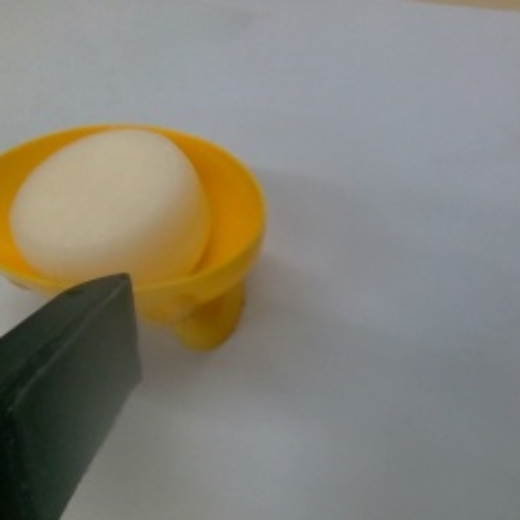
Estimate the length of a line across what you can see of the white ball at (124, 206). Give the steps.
Physical span ~ 6.7 cm
Opposite edges: (14, 206), (206, 206)
Apparent span = 206 - 14 = 192 px
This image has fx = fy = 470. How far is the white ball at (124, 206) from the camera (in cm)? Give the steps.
Distance = focal length * physical span / apparent span = 470 * 6.7 / 192 = 16.4 cm
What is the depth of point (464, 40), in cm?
28.6
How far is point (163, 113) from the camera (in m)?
0.286
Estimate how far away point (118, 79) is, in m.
0.317
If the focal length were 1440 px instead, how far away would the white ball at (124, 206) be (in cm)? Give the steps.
Distance = focal length * physical span / apparent span = 1440 * 6.7 / 192 = 50.2 cm
